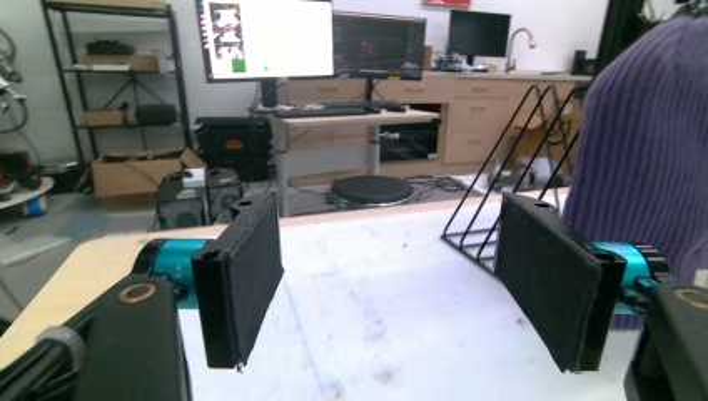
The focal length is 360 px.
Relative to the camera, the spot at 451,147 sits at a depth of 3.058 m.
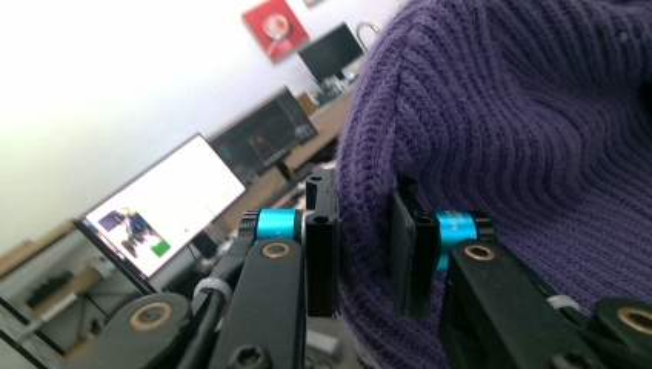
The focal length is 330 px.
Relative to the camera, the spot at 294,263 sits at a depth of 0.068 m.
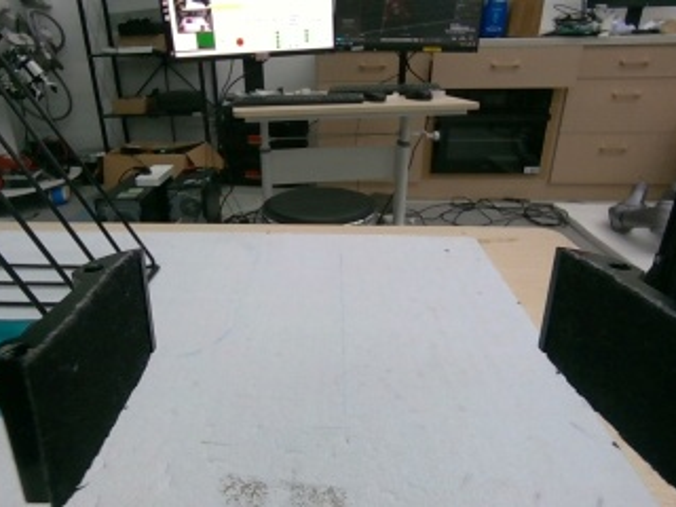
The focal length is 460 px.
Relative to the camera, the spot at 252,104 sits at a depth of 1.496 m.
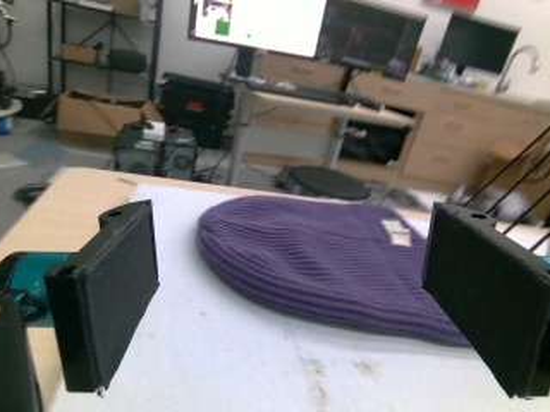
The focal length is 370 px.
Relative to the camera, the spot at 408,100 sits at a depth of 2.751 m.
